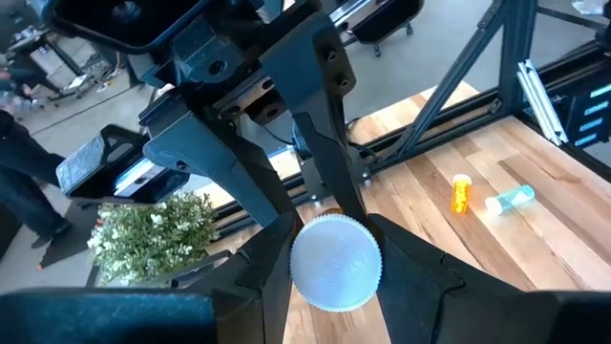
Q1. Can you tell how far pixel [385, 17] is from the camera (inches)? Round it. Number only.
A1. 6

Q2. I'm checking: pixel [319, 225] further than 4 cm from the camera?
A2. Yes.

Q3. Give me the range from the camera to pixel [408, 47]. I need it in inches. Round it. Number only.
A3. 102

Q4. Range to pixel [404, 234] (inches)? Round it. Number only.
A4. 3

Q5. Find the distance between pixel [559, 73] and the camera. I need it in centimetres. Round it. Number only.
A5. 59

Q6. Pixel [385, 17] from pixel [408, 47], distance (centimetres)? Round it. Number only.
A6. 276

